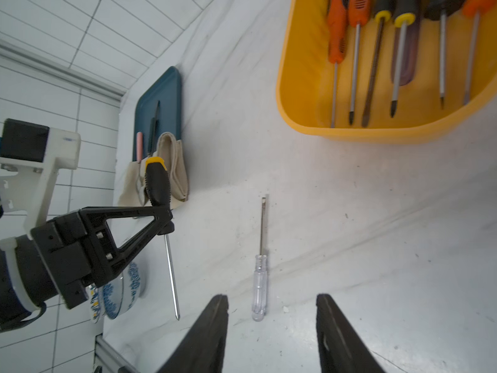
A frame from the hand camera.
Operator: Should the gripper move up or down in the image if it needs to get closer to the yellow-orange plastic storage box located at (x=315, y=76)?
1. up 2. down
Robot: 1.
Operator: In the frame, are the gripper jaws left or right of the orange screwdriver located at (x=336, y=36)?
1. left 2. right
Robot: 1.
Operator: Sideways direction to move the gripper away from the yellow-orange plastic storage box located at (x=315, y=76)?
1. right 2. left
Robot: 2.
Operator: Looking at this image, if the gripper moves 3.8 inches forward, will the fingertips stop short of the orange screwdriver located at (x=336, y=36)?
1. No 2. Yes
Robot: 2.
Operator: Is advancing the gripper 15 inches enough to take its fingertips past the yellow-orange plastic storage box located at (x=315, y=76)?
1. Yes 2. No
Robot: 1.
